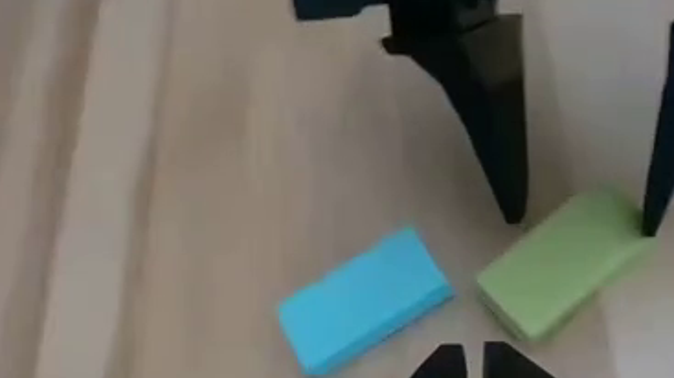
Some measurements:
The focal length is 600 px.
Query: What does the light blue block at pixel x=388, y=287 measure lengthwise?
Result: around 2.3 inches
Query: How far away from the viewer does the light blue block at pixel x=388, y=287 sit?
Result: Close to 8.5 inches.
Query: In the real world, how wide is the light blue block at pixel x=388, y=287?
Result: Maybe 1.2 inches.
